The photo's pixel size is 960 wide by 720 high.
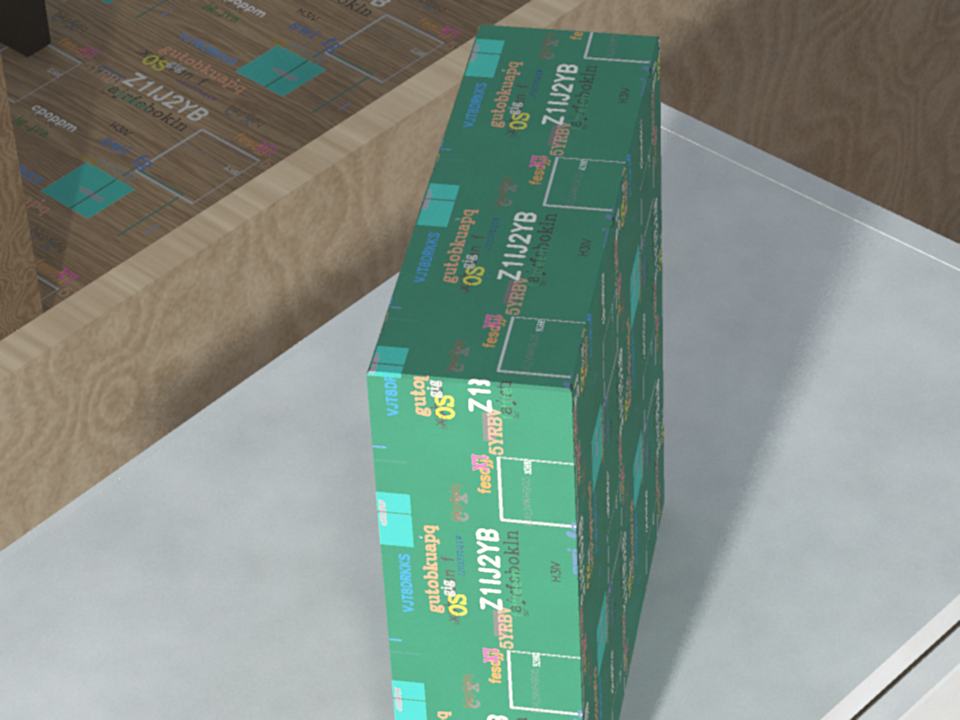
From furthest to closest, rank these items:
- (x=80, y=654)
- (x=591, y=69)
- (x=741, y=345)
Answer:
(x=741, y=345) > (x=80, y=654) > (x=591, y=69)

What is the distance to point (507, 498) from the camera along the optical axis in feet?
3.003

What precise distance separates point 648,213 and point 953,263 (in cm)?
24.3

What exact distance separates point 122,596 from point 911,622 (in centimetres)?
26.4

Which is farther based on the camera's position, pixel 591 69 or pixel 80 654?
pixel 80 654

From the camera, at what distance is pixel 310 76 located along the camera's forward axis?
3.392 m

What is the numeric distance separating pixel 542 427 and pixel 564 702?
0.106 metres

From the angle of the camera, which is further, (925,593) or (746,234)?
(746,234)

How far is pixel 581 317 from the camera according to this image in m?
0.909

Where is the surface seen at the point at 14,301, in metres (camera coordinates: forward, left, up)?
(3.030, 0.427, 0.054)

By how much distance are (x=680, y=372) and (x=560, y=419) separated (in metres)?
0.302

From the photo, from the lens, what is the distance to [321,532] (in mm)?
1133

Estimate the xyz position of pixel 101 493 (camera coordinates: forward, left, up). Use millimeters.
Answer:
(1153, 132, -47)

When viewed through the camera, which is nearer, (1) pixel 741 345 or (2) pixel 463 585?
(2) pixel 463 585

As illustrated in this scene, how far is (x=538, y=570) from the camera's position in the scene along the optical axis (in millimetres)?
931

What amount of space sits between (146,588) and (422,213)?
0.743 ft

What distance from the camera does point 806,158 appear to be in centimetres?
181.1

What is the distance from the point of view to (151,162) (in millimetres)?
3289

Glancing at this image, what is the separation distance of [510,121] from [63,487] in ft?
1.717

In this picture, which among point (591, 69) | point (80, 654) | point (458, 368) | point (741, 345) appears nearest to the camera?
point (458, 368)

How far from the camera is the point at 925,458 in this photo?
114.9cm

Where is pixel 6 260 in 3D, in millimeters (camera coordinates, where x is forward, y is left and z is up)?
(2999, 429, 90)

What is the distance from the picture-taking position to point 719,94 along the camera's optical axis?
1717 mm
